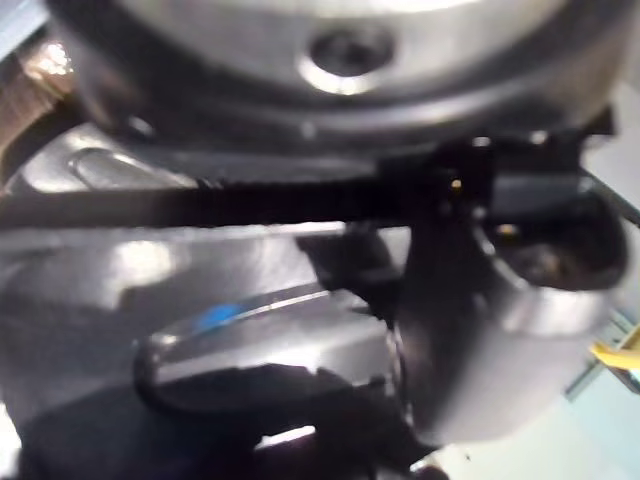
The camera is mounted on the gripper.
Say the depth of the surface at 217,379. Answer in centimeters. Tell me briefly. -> The surface at 217,379 sits 8 cm from the camera.
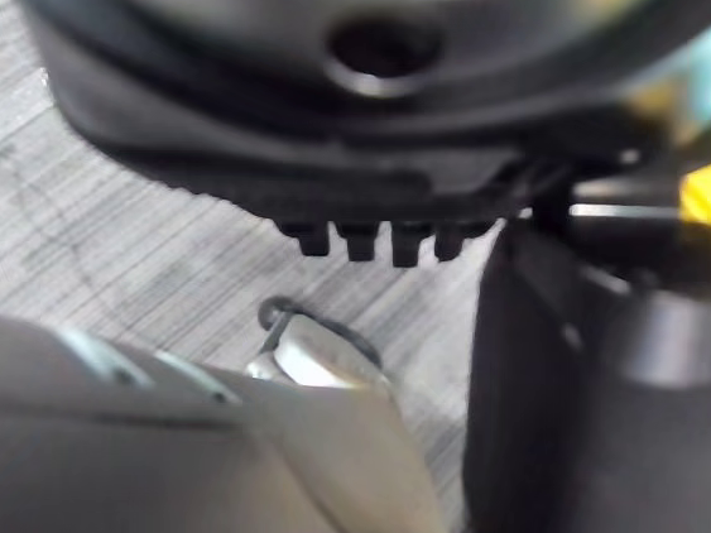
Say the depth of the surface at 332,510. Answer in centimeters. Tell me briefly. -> The surface at 332,510 sits 9 cm from the camera.
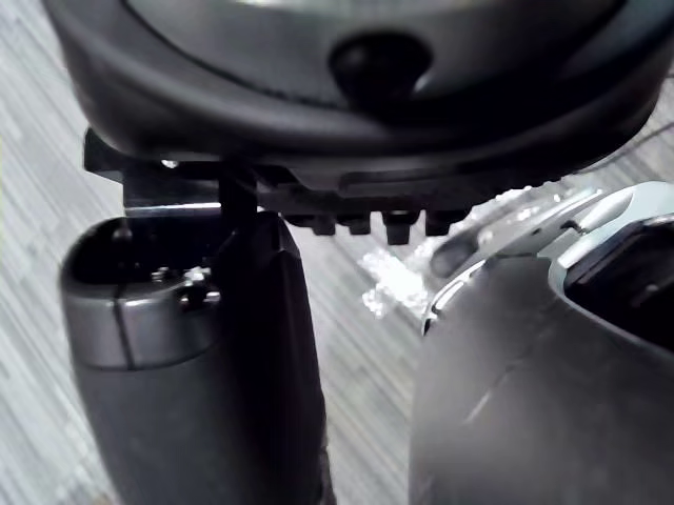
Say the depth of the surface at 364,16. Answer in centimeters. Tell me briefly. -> The surface at 364,16 sits 5 cm from the camera.
